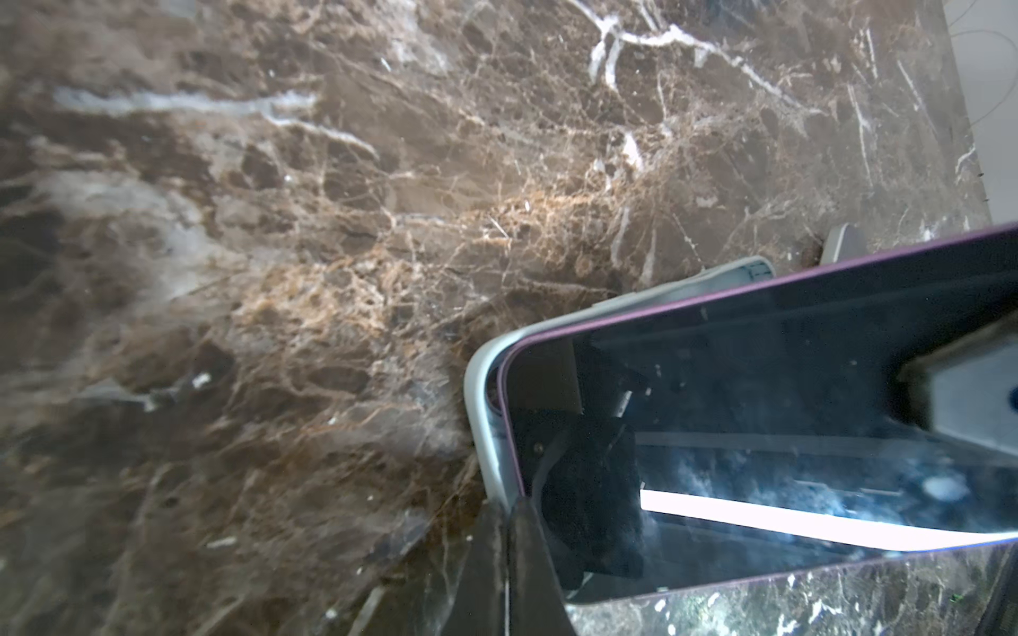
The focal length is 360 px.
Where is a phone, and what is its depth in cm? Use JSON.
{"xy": [716, 447], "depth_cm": 9.4}
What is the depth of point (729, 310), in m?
0.09
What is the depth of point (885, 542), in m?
0.09
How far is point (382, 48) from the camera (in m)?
0.10
